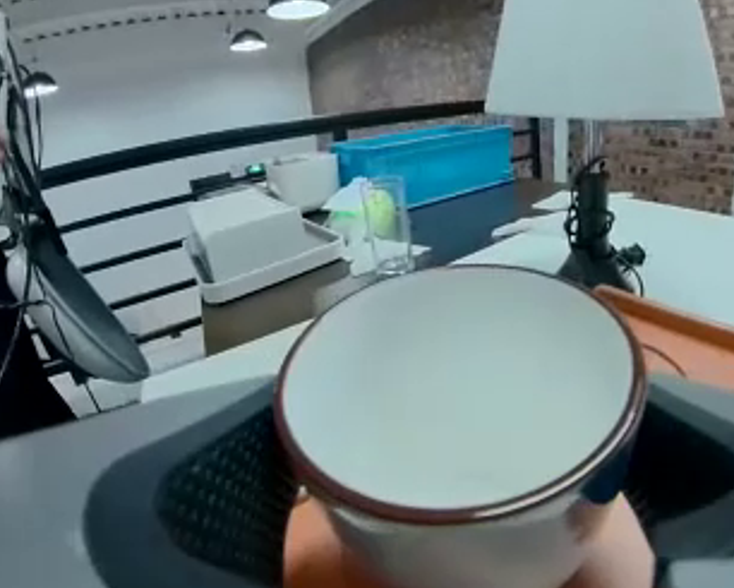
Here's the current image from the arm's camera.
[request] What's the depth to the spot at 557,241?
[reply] 48.0cm.
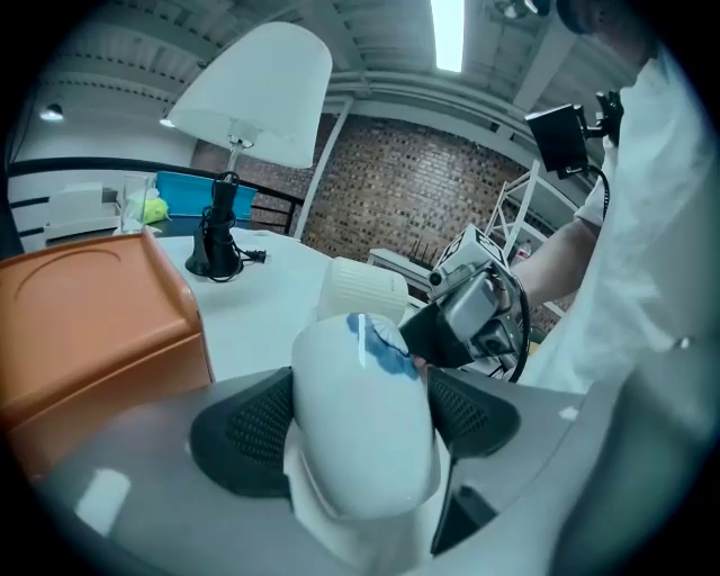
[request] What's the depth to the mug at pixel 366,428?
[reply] 5.1cm.
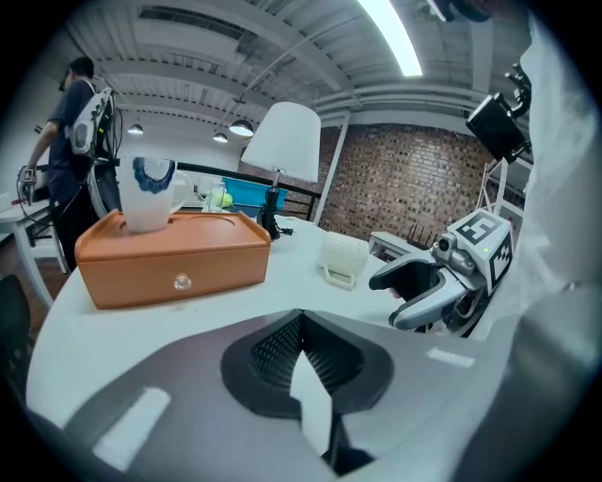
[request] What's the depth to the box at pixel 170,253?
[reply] 11.8cm.
